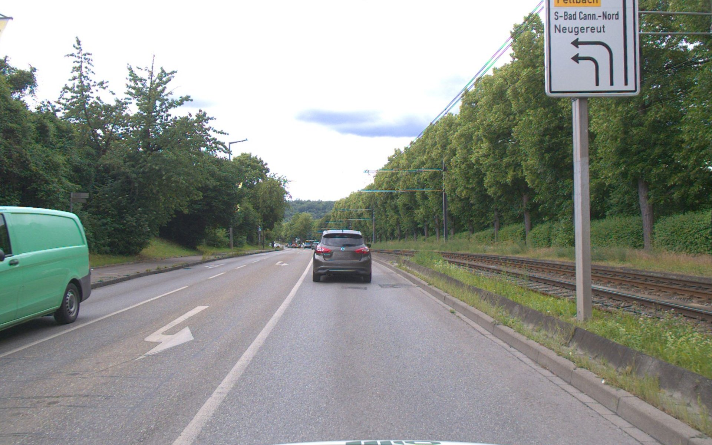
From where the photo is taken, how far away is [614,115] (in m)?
26.5

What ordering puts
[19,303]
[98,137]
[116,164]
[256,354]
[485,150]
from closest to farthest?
[256,354]
[19,303]
[116,164]
[98,137]
[485,150]

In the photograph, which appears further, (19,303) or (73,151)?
(73,151)

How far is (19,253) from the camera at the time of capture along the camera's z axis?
8.10m

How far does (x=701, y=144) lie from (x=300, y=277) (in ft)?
54.6

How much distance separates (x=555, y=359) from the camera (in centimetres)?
683

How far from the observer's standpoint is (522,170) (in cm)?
4091

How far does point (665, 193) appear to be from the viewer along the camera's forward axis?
84.3ft

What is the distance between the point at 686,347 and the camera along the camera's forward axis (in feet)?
18.3

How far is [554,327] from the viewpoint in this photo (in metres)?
7.53

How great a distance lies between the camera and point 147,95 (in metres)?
31.0

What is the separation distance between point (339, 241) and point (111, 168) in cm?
1929

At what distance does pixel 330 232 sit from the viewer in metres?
17.6

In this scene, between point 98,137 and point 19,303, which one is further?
point 98,137

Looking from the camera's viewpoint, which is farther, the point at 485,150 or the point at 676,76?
the point at 485,150

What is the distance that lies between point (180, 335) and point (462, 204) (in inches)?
2009

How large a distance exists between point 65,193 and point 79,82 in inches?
371

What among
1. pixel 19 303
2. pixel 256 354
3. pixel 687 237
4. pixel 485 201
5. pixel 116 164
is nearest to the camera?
pixel 256 354

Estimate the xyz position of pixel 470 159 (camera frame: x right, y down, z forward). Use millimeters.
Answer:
(8702, -4544, 48137)

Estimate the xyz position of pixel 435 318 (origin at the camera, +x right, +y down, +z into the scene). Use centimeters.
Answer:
(128, 163, 1032)

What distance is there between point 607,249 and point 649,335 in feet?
67.5

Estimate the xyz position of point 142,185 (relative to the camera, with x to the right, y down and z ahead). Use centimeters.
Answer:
(-1174, -171, 3211)

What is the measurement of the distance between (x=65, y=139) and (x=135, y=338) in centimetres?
2174
